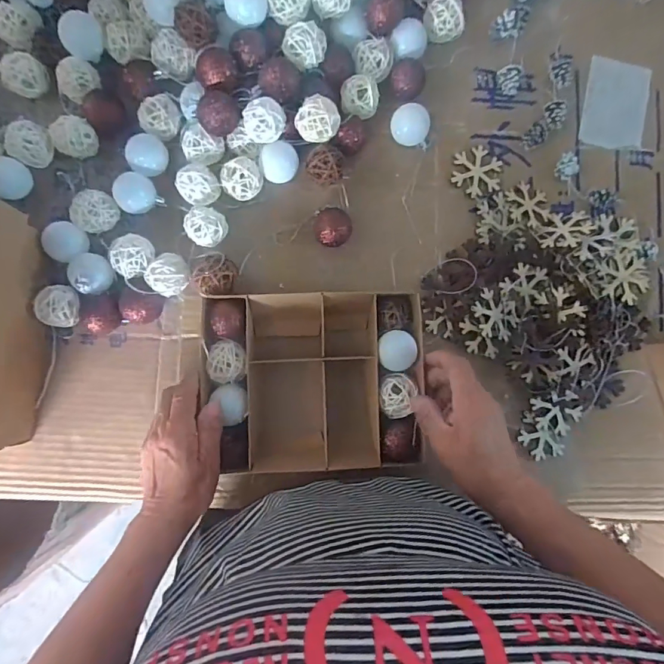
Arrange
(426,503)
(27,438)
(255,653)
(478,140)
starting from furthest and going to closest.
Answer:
(478,140), (27,438), (426,503), (255,653)

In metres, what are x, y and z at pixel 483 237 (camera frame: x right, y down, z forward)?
(0.159, -0.098, 0.450)

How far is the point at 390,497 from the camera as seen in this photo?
1.086ft

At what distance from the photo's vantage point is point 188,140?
1.331ft

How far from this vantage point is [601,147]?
0.47 m

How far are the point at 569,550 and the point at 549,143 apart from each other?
0.39 metres

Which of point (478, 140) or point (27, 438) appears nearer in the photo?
point (27, 438)

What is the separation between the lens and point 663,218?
47.2 cm

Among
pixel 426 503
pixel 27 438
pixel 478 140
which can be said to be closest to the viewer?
pixel 426 503

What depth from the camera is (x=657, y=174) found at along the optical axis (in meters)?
0.47

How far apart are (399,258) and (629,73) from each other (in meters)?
0.32

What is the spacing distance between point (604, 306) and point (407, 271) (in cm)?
20.0

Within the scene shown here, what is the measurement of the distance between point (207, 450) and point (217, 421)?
0.03 meters

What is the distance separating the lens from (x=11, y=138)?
0.40m

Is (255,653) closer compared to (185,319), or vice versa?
(255,653)

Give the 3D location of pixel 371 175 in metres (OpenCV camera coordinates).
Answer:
(0.040, -0.160, 0.443)

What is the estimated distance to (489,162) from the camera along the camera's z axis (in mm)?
458

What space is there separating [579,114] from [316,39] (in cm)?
29.3

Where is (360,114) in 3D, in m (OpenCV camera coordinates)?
(0.028, -0.214, 0.424)

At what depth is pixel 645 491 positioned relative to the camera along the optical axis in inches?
18.16

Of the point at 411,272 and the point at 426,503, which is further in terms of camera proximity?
the point at 411,272

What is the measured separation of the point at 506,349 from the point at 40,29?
55.5 cm

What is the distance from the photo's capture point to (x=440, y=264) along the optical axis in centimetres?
45.3
